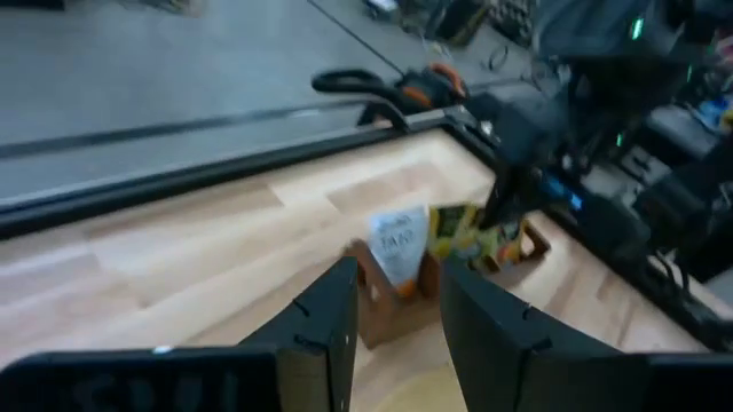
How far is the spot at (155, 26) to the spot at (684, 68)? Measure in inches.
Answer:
about 107 inches
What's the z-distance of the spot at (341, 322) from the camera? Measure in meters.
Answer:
about 0.07 meters
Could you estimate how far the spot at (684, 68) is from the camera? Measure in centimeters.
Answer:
about 25 centimeters
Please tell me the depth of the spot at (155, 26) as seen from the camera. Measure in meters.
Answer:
about 2.25 meters
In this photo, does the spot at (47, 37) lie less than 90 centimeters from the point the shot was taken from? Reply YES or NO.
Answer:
NO
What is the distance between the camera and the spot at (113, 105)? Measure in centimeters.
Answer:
about 163 centimeters
